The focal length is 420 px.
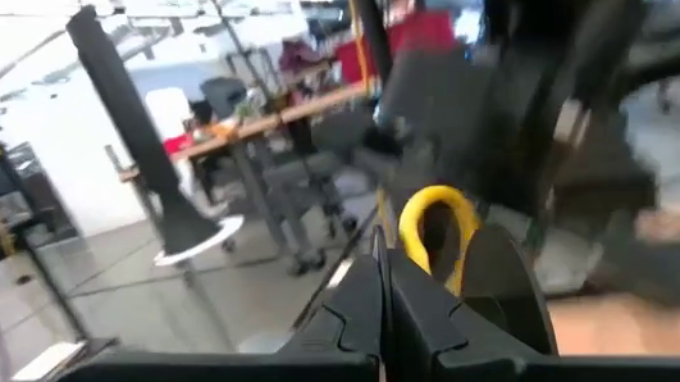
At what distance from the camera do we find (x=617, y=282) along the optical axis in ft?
0.469

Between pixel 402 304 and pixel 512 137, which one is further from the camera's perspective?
pixel 512 137

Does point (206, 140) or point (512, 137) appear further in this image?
point (206, 140)

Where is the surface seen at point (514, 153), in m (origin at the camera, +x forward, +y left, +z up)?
(0.146, -0.062, 0.013)

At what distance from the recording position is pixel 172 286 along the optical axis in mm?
3305

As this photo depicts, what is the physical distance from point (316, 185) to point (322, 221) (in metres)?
0.558

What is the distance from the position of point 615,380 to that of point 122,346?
3.030 meters

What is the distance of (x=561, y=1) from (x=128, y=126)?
5.615 ft

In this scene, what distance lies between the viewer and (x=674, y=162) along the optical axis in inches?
84.22

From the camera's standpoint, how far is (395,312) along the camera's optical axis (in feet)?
0.273

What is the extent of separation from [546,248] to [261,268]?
2933 millimetres

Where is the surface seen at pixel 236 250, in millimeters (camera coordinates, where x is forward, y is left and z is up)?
(3585, 894, -516)

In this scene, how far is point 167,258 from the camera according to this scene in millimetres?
1656

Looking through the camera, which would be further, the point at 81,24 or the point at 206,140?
the point at 206,140

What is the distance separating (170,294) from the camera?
10.254 ft

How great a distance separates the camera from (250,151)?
8.109ft

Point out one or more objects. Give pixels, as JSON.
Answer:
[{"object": "yellow cord", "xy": [434, 224]}]

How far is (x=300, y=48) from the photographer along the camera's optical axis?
211.7 cm
